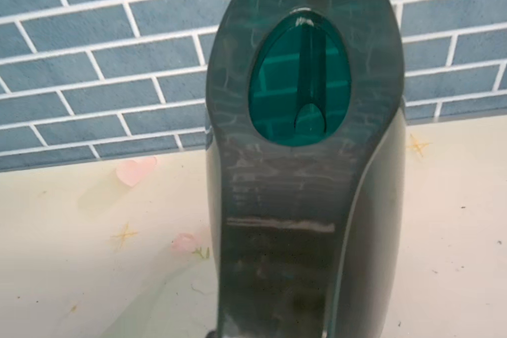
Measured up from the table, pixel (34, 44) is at 0.146 meters.
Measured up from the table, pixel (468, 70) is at 0.051 meters.
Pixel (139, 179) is 0.000 meters above the table.
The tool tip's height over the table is 0.175 meters.
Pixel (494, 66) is 0.052 meters above the table.
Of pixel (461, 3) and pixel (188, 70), pixel (188, 70) is lower.
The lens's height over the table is 0.275 meters.
